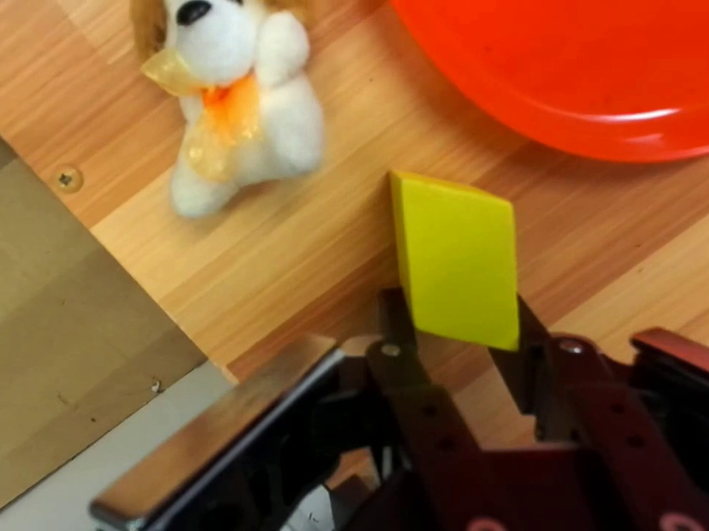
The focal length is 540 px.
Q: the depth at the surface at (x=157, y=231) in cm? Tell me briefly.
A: About 16.4 centimeters from the camera.
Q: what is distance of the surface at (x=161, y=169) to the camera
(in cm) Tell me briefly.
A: The surface at (x=161, y=169) sits about 15.9 centimeters away.
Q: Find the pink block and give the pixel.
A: I can't tell, because I don't see any pink block.
